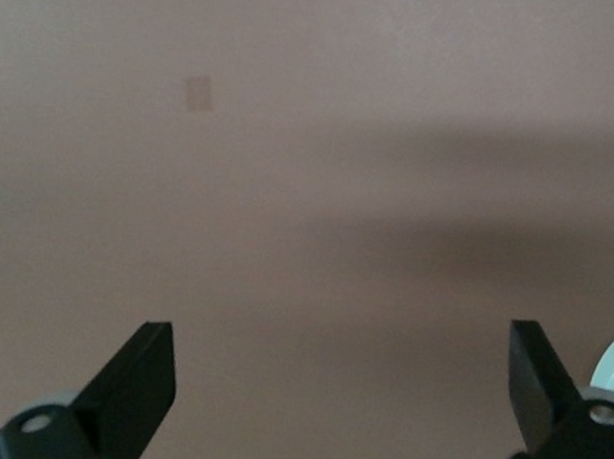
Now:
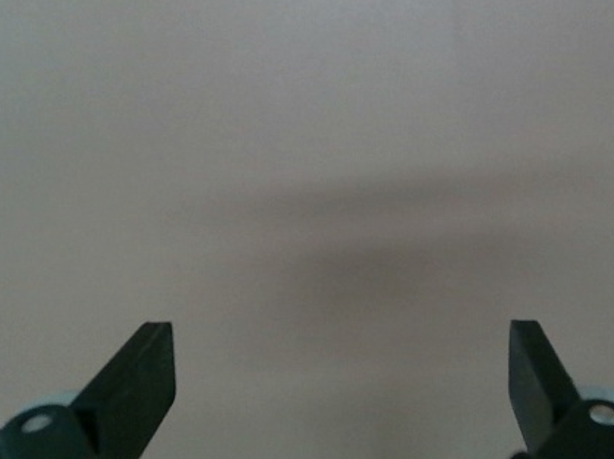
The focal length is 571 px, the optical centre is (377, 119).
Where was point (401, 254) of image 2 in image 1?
[219, 439]
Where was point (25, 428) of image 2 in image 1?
on the gripper
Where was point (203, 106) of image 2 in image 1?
[34, 237]
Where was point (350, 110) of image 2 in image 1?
[179, 274]
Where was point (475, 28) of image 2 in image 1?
[322, 212]
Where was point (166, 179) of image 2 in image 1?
out of view
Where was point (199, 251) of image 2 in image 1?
[17, 384]
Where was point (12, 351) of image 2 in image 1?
out of view
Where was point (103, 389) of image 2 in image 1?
on the gripper
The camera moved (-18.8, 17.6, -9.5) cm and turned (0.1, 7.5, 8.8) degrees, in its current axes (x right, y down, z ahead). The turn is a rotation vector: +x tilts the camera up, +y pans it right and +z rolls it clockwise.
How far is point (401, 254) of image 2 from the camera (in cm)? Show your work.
Match in image 1: (219, 439)
Lens distortion: small
Corrected for the turn = (219, 439) rotated by (-0.1, -7.5, -8.8) degrees = (189, 480)
Disparity in y = 480 − 254 = 226 px
Pixels from centre = 480 − 119 = 361 px
Depth = (focal length × move down − pixels from centre × move ahead) / disparity = (571 × 17.6 − 361 × (-9.5)) / 226 = (10049.6 − (-3429.5)) / 226 = 13479.1 / 226 = 59.6 cm
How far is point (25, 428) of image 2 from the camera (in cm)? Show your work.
Match in image 1: it moves with the camera, so can't triangulate
Depth ≈ 10.2 cm
